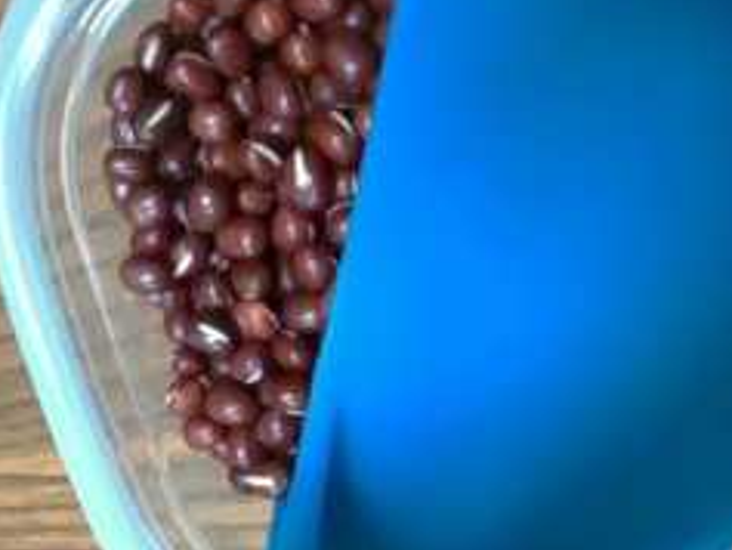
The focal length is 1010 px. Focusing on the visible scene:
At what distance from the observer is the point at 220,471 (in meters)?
0.147

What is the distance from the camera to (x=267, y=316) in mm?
139

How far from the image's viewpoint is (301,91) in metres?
0.131

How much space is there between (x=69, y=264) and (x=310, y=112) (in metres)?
0.038

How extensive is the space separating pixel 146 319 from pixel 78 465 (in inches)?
0.89

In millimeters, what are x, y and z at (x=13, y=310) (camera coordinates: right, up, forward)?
(-48, -5, 131)

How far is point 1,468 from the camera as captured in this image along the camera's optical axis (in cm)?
24.2

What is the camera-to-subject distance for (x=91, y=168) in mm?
132

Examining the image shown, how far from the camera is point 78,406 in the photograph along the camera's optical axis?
0.135 m

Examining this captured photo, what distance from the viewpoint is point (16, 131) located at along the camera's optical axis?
12.4 centimetres

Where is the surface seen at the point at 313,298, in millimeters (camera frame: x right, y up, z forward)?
(-7, -3, 137)

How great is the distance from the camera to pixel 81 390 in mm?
135

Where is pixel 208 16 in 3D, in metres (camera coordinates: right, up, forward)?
(-0.020, 0.033, 0.129)

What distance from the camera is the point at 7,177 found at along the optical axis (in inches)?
4.96
